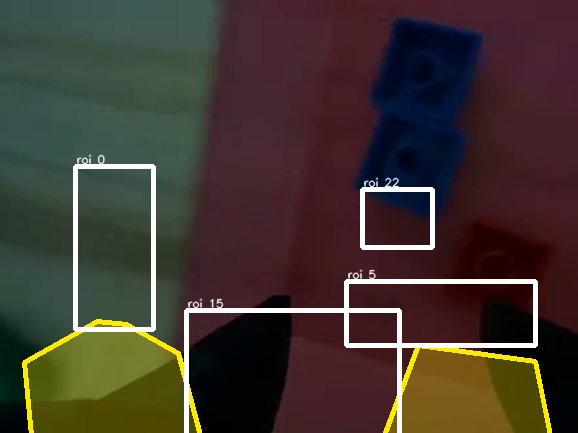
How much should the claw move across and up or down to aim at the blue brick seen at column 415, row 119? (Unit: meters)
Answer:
Right: 0.013 m, up: 0.041 m
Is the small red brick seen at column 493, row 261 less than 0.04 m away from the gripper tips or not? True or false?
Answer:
False
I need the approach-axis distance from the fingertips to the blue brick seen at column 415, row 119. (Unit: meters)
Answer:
~0.066 m
